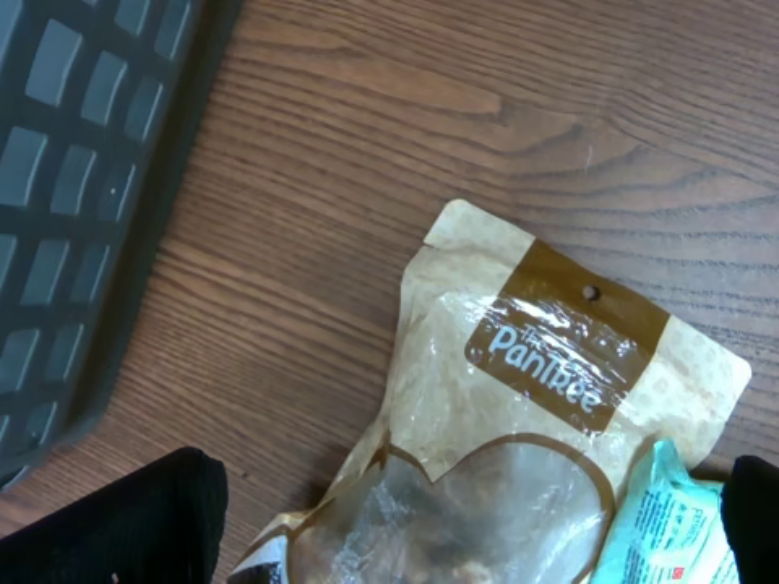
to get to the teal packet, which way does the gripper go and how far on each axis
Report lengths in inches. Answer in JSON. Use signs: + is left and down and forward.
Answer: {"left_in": -3.1, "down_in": 4.2, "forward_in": 2.7}
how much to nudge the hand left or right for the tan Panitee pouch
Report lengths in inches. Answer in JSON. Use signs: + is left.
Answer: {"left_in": -1.4}
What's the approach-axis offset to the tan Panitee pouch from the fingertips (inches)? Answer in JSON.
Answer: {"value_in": 4.5}
